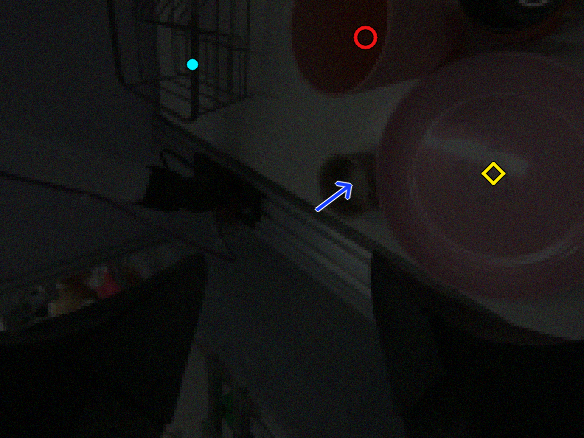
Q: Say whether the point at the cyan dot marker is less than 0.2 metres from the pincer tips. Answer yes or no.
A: No
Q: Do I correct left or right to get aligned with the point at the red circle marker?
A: Easy: right.
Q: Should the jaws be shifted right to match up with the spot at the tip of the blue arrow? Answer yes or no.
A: Yes
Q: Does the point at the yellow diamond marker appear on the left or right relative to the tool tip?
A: Right.
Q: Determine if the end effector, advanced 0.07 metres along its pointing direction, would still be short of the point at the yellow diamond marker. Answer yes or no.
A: Yes
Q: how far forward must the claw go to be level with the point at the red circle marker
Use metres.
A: The point at the red circle marker is 0.217 metres ahead.
